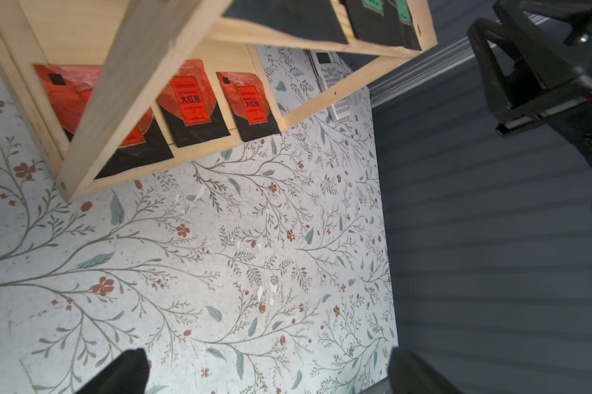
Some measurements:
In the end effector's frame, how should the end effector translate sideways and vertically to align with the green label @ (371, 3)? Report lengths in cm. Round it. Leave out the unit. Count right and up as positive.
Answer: (+7, +13)
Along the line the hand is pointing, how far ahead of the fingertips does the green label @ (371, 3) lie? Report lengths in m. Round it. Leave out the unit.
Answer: 0.14
